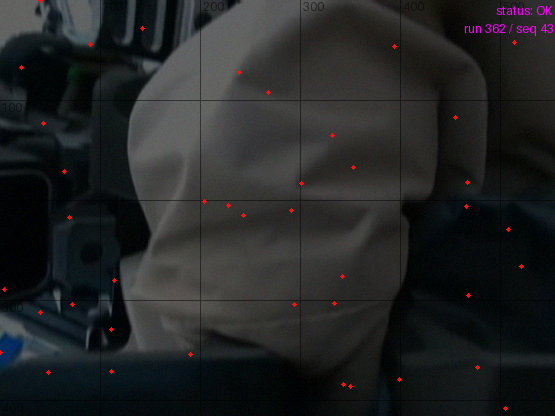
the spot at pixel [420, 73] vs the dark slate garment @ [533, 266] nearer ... spot at pixel [420, 73]
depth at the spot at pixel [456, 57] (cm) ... 8.3
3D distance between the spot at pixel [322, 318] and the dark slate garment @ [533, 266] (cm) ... 8.3
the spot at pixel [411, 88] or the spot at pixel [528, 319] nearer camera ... spot at pixel [411, 88]
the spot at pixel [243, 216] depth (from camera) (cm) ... 7.0
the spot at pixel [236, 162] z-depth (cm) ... 6.9
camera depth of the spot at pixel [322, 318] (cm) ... 6.5
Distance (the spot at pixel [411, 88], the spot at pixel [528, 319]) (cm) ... 7.9
